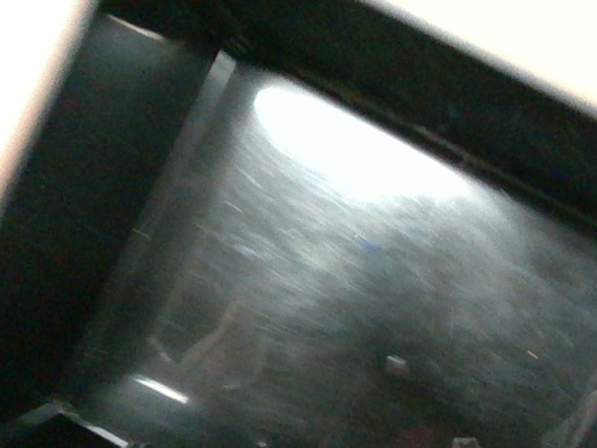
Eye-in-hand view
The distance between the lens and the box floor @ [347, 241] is 25.3 centimetres.
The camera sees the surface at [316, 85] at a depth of 25.5 centimetres.
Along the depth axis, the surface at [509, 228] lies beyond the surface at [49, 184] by 3.3 centimetres.
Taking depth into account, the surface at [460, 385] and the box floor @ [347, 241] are 9.2 centimetres apart.
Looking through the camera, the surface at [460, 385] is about 24.4 centimetres away.
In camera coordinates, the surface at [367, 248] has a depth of 25.1 centimetres.
